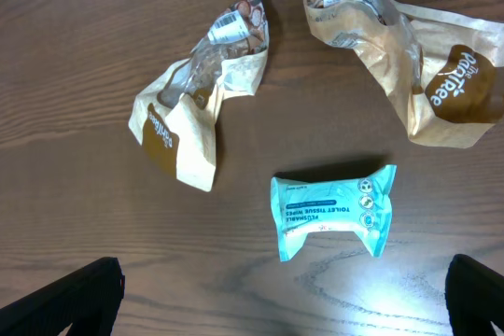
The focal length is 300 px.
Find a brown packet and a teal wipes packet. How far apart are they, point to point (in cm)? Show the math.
Brown packet: pixel (442, 57), depth ≈ 25.5 cm
Teal wipes packet: pixel (339, 205), depth ≈ 27.5 cm
Offset in the image plane ≈ 15.3 cm
Depth offset = 27.5 - 25.5 = 2.0 cm
Distance = √(offset in the image plane² + depth offset²) = √(15.3² + 2.0²) = 15.4 cm
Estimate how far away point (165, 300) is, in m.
0.389
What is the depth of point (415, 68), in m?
0.241
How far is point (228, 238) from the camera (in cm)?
36.0
